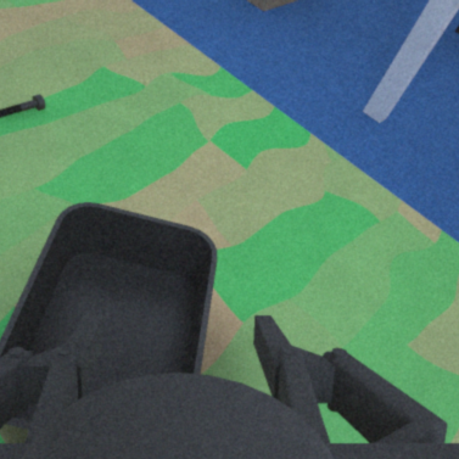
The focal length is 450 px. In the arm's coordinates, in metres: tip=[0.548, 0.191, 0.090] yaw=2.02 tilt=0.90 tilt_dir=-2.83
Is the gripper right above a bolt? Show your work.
Bolt: pixel (22, 106)
Spot straight below the gripper: (155, 388)
Gap right in the picture ≈ -0.105 m
Gap up in the picture ≈ 0.199 m
Picture right, in the arm's axes = (cos(yaw), sin(yaw)) = (cos(2.02), sin(2.02)) = (-0.434, 0.901)
Picture up, in the arm's axes = (-sin(yaw), cos(yaw)) = (-0.901, -0.434)
Move = gap right * picture right + gap up * picture up = -0.105 * (-0.434, 0.901) + 0.199 * (-0.901, -0.434) = (-0.134, -0.181) m
New position = tip + move = (0.548, 0.191) + (-0.134, -0.181) = (0.414, 0.010) m
Distance to move = sqrt((-0.134)^2 + (-0.181)^2) = 0.225 m
Lined up (within 0.02 m)? 0.225 >= 0.02, so no
